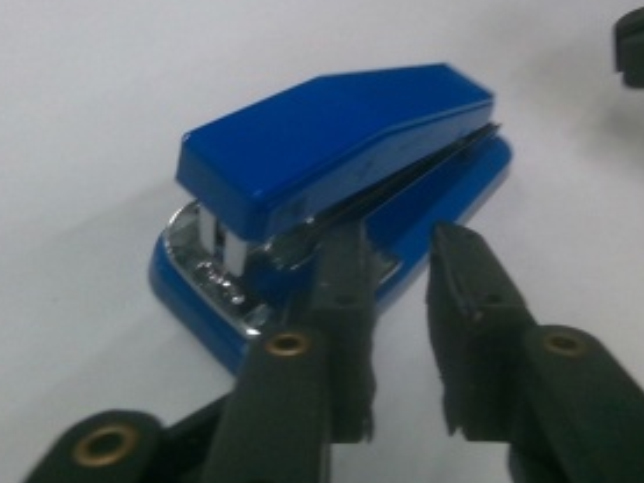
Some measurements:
- sensor-to-pixel (47, 289) distance: 136 mm.
- distance from pixel (87, 56) to pixel (482, 365): 191 mm.
- pixel (117, 279) to pixel (275, 63) straight line: 121 mm.
- closer one (pixel (482, 365), pixel (596, 42)): Pixel (482, 365).
- pixel (275, 63) camera depth: 218 mm.
